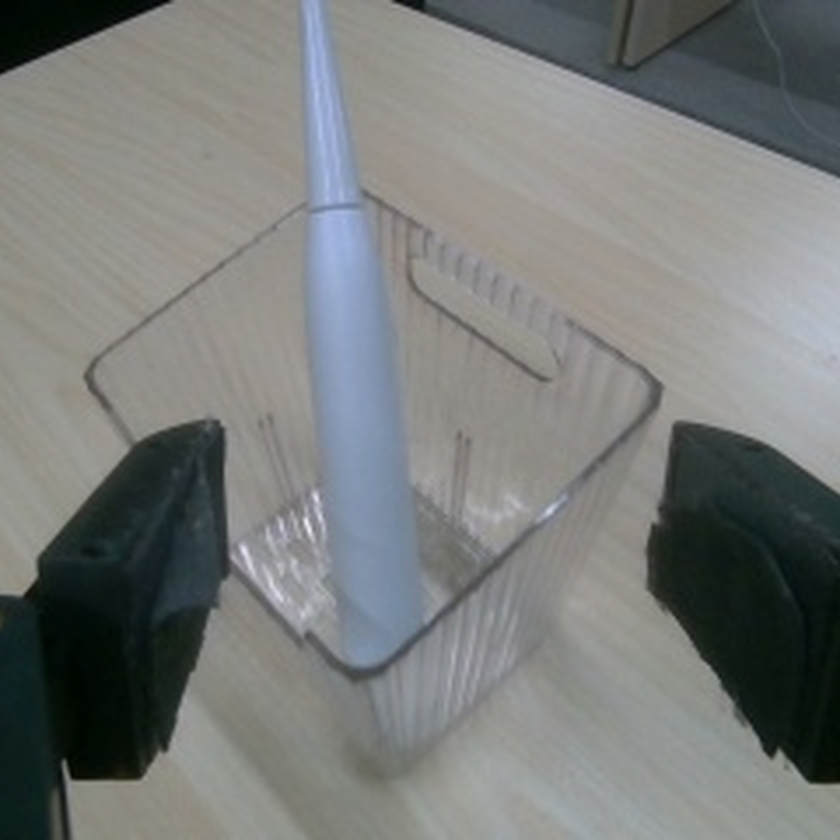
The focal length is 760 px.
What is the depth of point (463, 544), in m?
0.269
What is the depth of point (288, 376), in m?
0.240
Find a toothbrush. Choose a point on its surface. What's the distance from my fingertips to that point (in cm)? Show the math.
Where the fingertips would meet: pixel (433, 464), depth ≈ 11.2 cm
Toothbrush: pixel (355, 421), depth ≈ 19.3 cm
Forward = object depth - fingertip depth = 19.3 - 11.2 = 8.1 cm
Right of the fingertips ≈ -1.3 cm
Down from the fingertips ≈ -0.6 cm
Total distance = √(forward² + right² + down²) = √(8.1² + (-1.3)² + (-0.6)²) = 8.2 cm
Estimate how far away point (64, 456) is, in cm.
30.6
